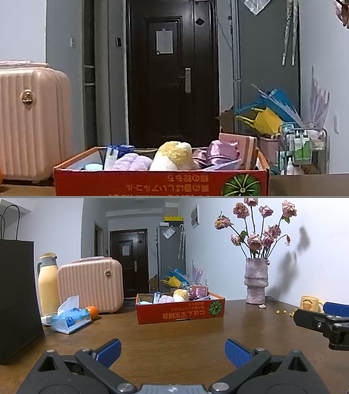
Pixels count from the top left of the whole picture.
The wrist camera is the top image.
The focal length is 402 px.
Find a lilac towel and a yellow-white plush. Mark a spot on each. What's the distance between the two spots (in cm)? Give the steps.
Lilac towel: at (129, 163), depth ≈ 65.6 cm
Yellow-white plush: at (173, 156), depth ≈ 66.7 cm
Gap in the image plane ≈ 7.3 cm
Depth gap = 66.7 - 65.6 = 1.1 cm
Distance = √(gap in the image plane² + depth gap²) = √(7.3² + 1.1²) = 7.4 cm
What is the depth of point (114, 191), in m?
0.602
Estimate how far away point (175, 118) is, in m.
5.297
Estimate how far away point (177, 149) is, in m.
0.675
